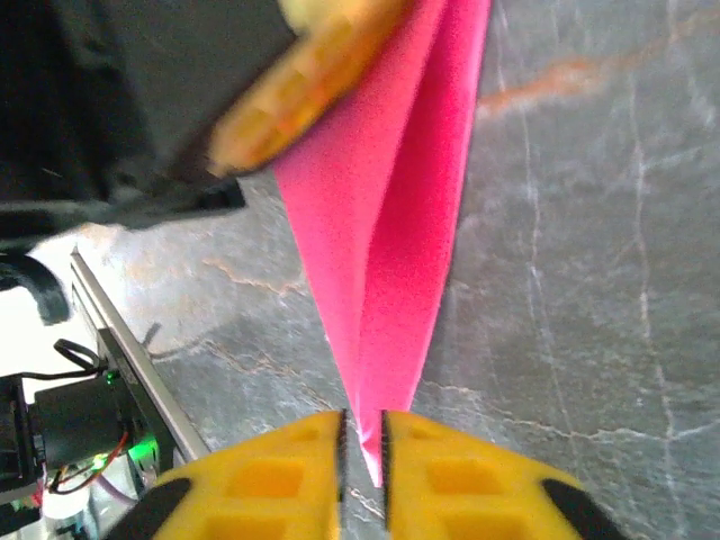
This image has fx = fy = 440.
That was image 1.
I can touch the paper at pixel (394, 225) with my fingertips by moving 0.7 cm to the right, 3.3 cm up and 3.6 cm forward.
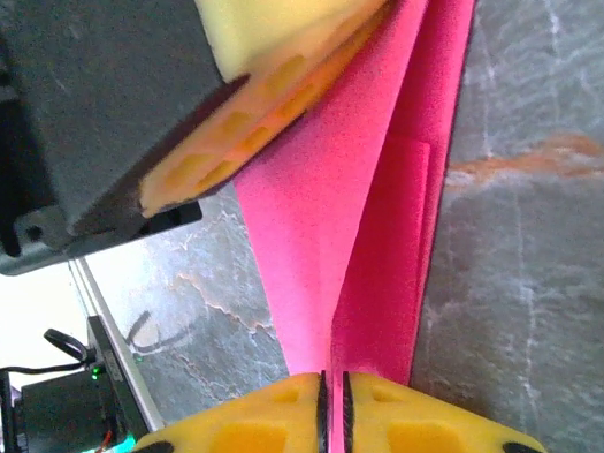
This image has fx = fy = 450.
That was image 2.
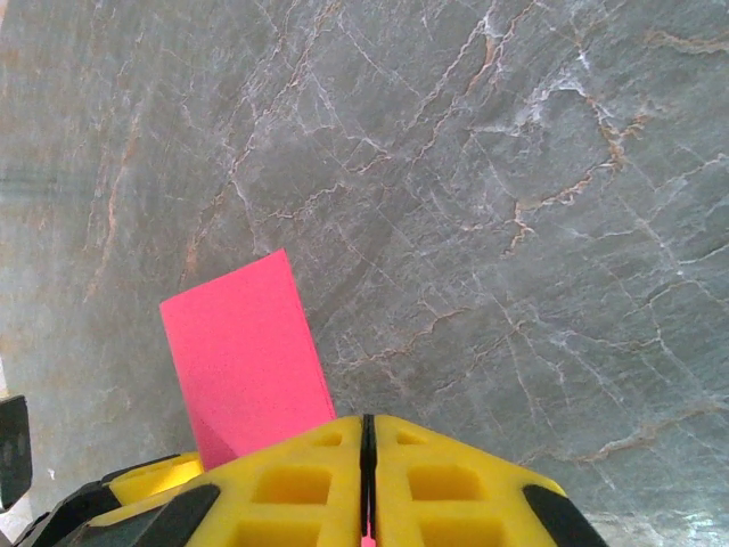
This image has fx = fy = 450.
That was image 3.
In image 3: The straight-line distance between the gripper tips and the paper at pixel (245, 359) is 14.6 cm.
